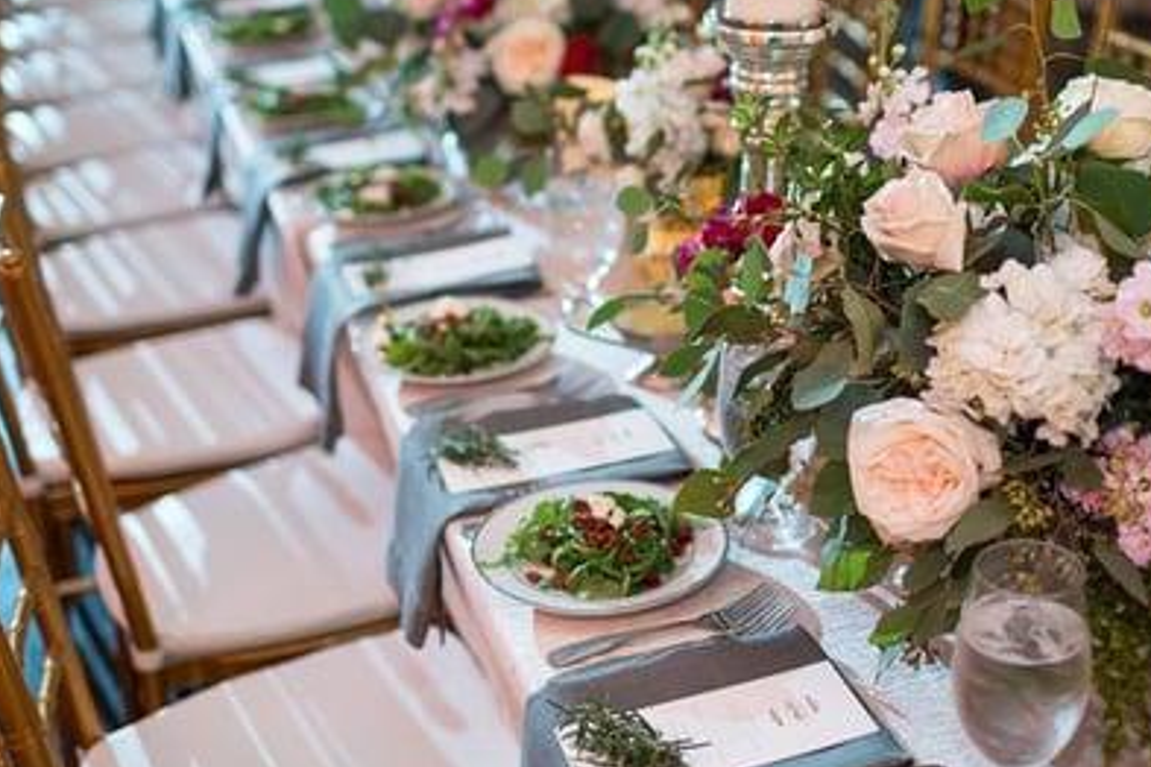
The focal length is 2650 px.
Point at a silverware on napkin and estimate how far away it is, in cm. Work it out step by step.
Location: (716, 622)
Endpoints: (546, 657), (792, 604)
Size in the image = √((792 − 546)² + (657 − 604)²) = 252 px
Physical size ≈ 18.9 cm
Distance from the camera = focal length × physical size / size in the image = 2650 × 18.9 / 252 = 198.7 cm
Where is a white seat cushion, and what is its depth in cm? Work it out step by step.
Location: (265, 554)
Endpoints: (106, 604), (390, 513)
Size in the image = √((390 − 106)² + (604 − 513)²) = 298 px
Physical size ≈ 29.5 cm
Distance from the camera = focal length × physical size / size in the image = 2650 × 29.5 / 298 = 262.3 cm
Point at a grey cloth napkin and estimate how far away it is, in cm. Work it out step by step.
Location: (446, 504)
Endpoints: (388, 560), (610, 379)
Size in the image = √((610 − 388)² + (560 − 379)²) = 286 px
Physical size ≈ 24.1 cm
Distance from the camera = focal length × physical size / size in the image = 2650 × 24.1 / 286 = 223.3 cm
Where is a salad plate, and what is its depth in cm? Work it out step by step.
Location: (598, 548)
Endpoints: (472, 548), (724, 548)
Size in the image = 724 − 472 = 252 px
Physical size ≈ 19.4 cm
Distance from the camera = focal length × physical size / size in the image = 2650 × 19.4 / 252 = 204.0 cm
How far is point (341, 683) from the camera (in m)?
2.374
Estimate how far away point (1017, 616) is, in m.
1.700
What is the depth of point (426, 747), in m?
2.274
